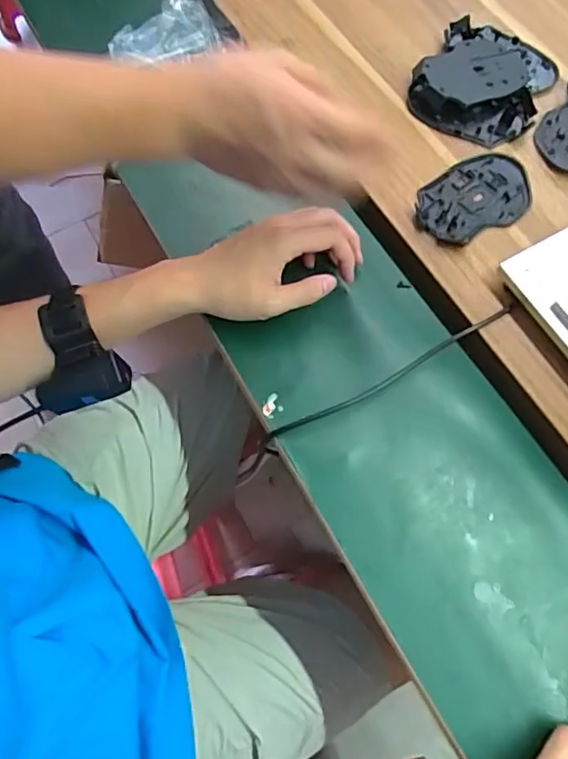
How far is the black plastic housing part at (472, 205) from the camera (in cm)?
50.4
